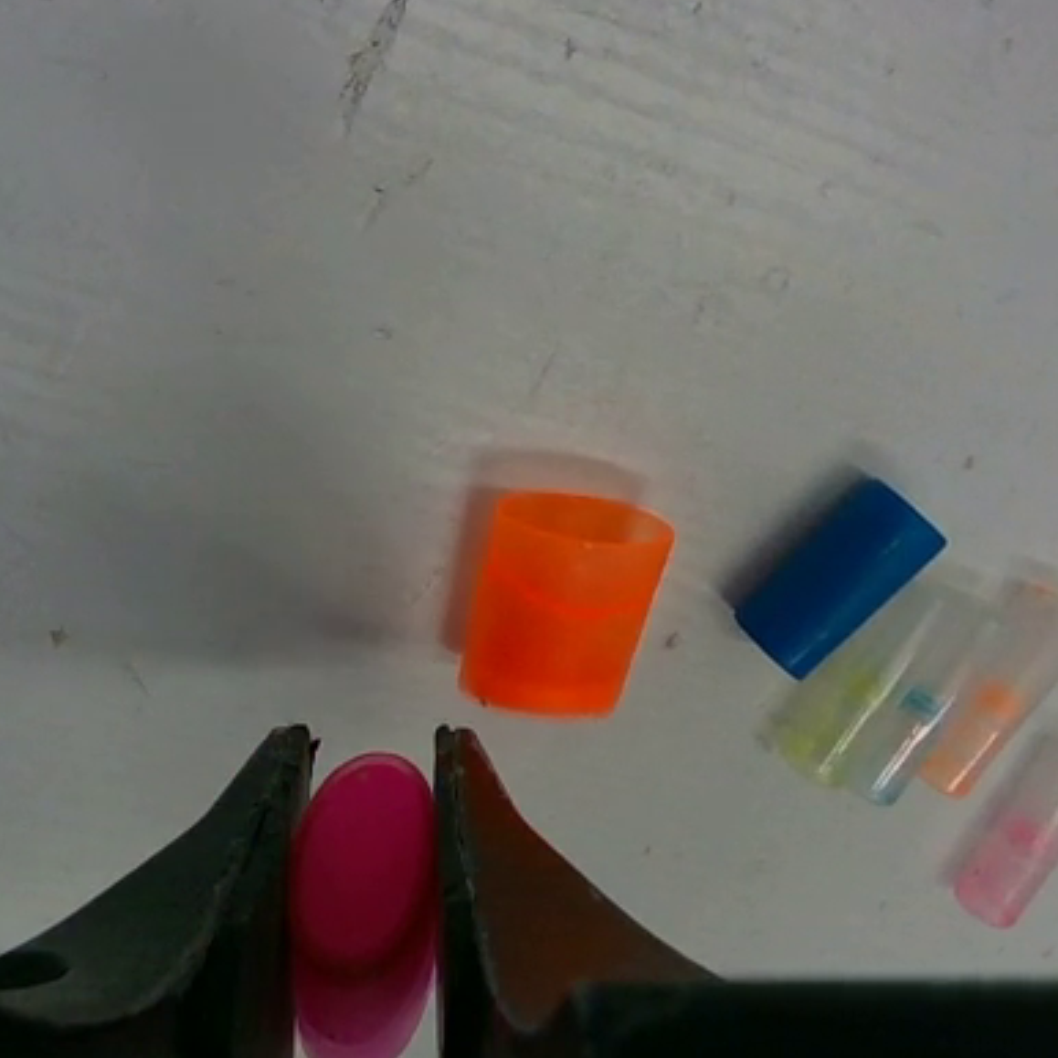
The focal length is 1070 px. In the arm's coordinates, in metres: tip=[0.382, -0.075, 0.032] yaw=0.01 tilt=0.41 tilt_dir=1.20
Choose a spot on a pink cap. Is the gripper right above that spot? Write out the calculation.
Pink cap: at (363, 845)
Spot straight below the gripper: (391, 749)
Error right in the picture ~ -0.006 m
Error up in the picture ~ -0.001 m
Picture right, in the arm's axes = (cos(yaw), sin(yaw)) = (cos(0.01), sin(0.01)) = (1.000, 0.010)
Picture up, in the arm's axes = (-sin(yaw), cos(yaw)) = (-0.010, 1.000)
Move = error right * picture right + error up * picture up = -0.006 * (1.000, 0.010) + (-0.001) * (-0.010, 1.000) = (-0.006, -0.001) m
New position = tip + move = (0.382, -0.075) + (-0.006, -0.001) = (0.376, -0.076) m
Distance to move = sqrt((-0.006)**2 + (-0.001)**2) = 0.006 m
Lined up (within 0.02 m)? 0.006 < 0.02, so yes
